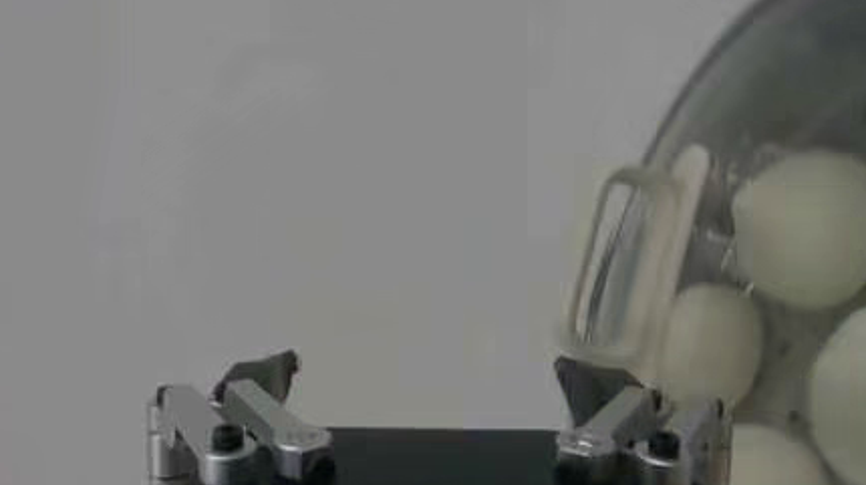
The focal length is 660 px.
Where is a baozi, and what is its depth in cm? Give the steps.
Pixel: (812, 226)
Edge pixels: (811, 151), (811, 308)
Apparent size = 308 − 151 = 157 px
Actual size ≈ 7.8 cm
Depth = focal length × actual size ÷ apparent size = 660 × 7.8 ÷ 157 = 32.8 cm
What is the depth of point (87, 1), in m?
0.60
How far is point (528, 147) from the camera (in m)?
0.61
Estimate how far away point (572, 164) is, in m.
0.60
